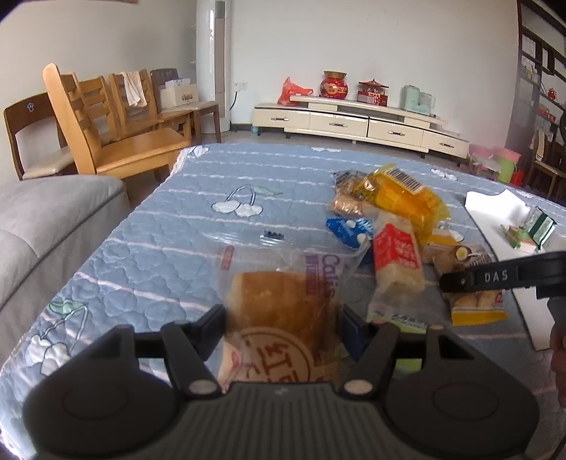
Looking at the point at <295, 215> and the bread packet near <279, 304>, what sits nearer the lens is the bread packet near <279, 304>.
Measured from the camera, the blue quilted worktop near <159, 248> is ten inches away.
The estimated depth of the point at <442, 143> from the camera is eighty-one inches.
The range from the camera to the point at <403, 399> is two inches.
